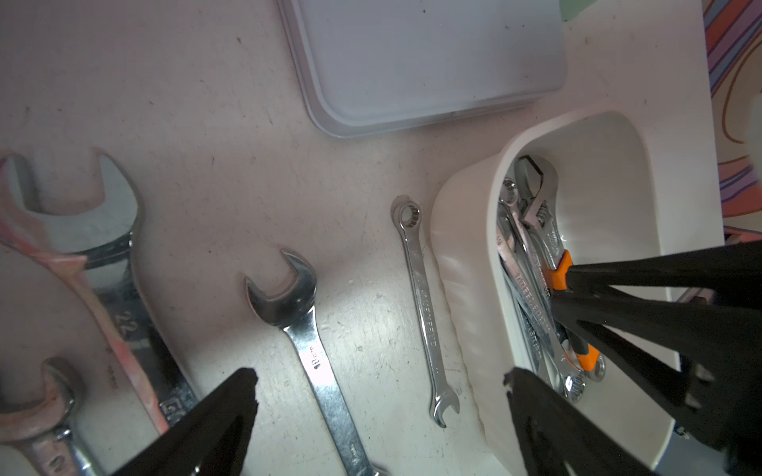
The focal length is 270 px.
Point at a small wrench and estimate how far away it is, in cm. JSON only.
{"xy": [408, 227], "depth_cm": 17.4}
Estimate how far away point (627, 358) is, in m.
0.14
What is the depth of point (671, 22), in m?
0.33
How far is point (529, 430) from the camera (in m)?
0.08
